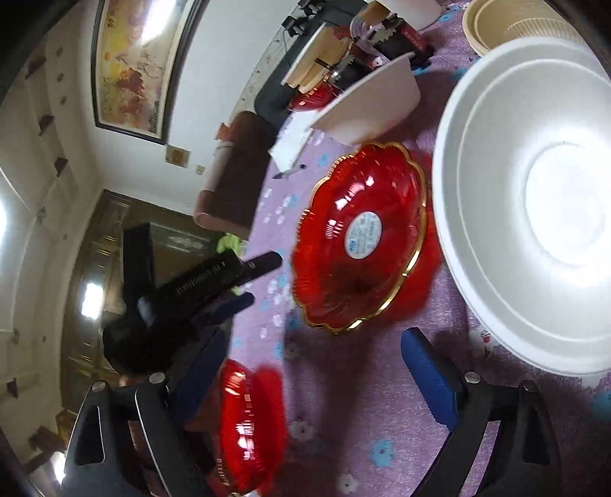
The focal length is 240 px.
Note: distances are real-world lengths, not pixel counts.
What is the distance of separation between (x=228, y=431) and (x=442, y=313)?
0.765 feet

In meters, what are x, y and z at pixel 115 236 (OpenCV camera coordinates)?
(-2.732, -0.367, 2.426)

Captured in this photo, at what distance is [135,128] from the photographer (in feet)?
5.151

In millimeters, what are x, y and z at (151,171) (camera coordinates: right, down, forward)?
(-1967, -1120, 2239)

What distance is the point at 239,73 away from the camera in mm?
1219

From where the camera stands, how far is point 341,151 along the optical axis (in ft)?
0.863

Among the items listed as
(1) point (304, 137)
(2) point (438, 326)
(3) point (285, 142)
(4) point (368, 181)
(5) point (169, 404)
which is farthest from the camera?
(3) point (285, 142)

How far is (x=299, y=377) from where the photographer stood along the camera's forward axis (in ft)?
0.699

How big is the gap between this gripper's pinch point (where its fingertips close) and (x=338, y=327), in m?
0.029

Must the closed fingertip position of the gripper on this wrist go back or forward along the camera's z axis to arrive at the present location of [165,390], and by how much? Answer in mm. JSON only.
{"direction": "back", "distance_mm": 68}

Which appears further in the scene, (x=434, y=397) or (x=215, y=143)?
(x=215, y=143)

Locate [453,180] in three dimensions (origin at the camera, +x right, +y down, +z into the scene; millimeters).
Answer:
(67, -39, 91)

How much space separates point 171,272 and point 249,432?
3.216m

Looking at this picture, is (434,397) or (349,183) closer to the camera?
(434,397)

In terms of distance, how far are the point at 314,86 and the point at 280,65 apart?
1.207 metres

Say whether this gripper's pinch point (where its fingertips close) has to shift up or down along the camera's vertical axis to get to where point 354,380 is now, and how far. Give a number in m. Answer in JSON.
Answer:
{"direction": "down", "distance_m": 0.049}

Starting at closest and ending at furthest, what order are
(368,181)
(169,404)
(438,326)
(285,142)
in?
(169,404) < (438,326) < (368,181) < (285,142)

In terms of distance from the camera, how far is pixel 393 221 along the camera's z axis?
0.535 feet

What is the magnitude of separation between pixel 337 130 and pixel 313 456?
28.8 cm

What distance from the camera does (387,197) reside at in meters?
0.174

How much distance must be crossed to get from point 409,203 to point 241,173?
56.86 inches

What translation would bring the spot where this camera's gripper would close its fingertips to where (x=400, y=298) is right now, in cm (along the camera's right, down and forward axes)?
(5.6, -1.4, 1.3)

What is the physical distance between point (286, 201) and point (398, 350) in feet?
1.010

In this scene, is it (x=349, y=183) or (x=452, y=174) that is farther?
(x=349, y=183)

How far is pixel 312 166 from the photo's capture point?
331mm

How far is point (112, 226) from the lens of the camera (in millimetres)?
2411

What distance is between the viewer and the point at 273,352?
0.890 ft
